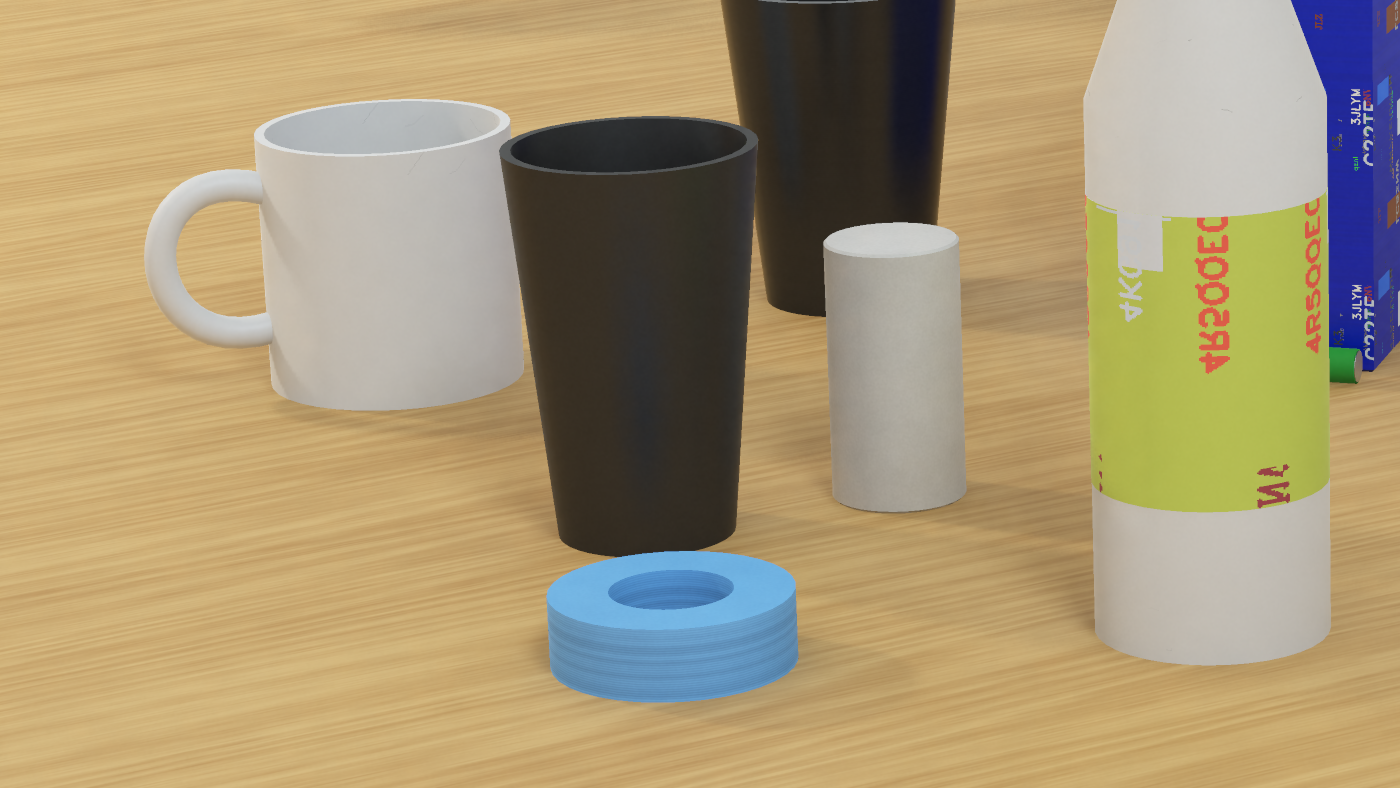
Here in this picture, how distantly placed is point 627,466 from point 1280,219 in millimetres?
212

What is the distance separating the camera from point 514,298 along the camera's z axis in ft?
4.80

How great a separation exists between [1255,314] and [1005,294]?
0.38 metres

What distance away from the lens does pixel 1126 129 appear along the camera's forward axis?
1157 mm

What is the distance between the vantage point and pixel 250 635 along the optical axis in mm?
1241

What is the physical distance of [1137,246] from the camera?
3.814 feet

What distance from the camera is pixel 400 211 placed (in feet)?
4.67

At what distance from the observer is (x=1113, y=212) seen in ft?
3.83

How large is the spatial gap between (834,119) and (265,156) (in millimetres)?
184

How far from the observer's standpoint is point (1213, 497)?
1.17m

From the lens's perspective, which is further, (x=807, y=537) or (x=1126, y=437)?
(x=807, y=537)

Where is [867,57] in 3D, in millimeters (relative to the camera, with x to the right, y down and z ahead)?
(52, -105, 1490)

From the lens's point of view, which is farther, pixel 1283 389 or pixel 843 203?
pixel 843 203

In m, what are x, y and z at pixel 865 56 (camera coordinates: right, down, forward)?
(0.052, -0.106, 1.490)

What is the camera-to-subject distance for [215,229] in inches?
65.90

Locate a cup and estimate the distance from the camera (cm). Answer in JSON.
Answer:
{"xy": [637, 321], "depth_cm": 126.5}

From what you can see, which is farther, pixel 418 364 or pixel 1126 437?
pixel 418 364

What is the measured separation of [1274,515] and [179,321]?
1.349ft
